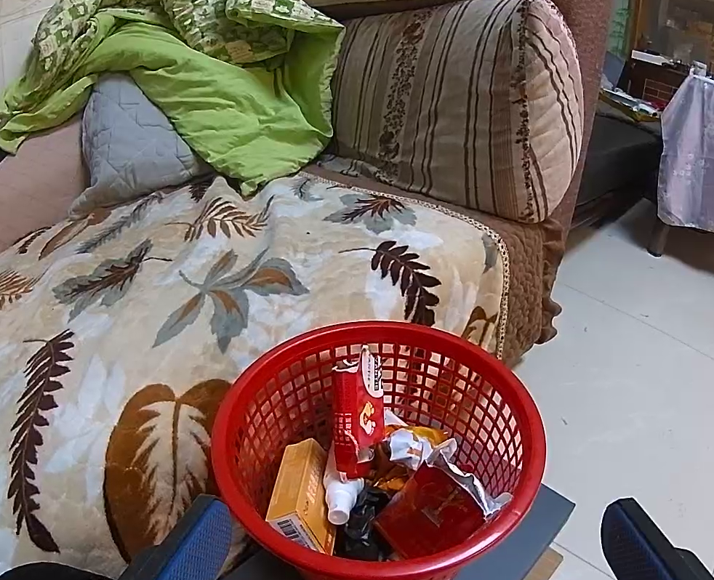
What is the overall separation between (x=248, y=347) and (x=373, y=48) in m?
0.62

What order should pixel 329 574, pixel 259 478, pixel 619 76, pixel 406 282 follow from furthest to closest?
1. pixel 619 76
2. pixel 406 282
3. pixel 259 478
4. pixel 329 574

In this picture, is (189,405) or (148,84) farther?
(148,84)

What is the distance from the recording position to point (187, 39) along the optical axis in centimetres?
79.0

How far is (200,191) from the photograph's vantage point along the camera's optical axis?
2.461 ft

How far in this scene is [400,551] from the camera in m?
0.26

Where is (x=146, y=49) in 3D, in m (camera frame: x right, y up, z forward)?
(-0.423, 0.488, 0.721)

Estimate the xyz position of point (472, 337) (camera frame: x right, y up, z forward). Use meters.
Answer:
(0.140, -0.056, 0.528)

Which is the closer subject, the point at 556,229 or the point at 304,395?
the point at 304,395

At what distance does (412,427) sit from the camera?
34.7 centimetres

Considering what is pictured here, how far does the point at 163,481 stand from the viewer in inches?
10.66

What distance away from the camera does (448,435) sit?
1.174 feet

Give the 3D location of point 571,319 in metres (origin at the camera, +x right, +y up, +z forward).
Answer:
(0.582, -0.066, 1.117)

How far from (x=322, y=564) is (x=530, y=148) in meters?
0.52

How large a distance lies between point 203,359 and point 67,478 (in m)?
0.14

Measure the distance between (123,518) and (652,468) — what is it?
2.880ft

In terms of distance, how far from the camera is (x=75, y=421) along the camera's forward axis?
0.919 feet

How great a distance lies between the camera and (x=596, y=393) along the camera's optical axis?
870 millimetres

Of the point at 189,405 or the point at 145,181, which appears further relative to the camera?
the point at 145,181

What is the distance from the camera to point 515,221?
1.893 feet

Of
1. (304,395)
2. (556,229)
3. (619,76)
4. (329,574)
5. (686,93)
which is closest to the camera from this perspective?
(329,574)

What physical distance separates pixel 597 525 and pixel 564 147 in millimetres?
612

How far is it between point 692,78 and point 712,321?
904 mm
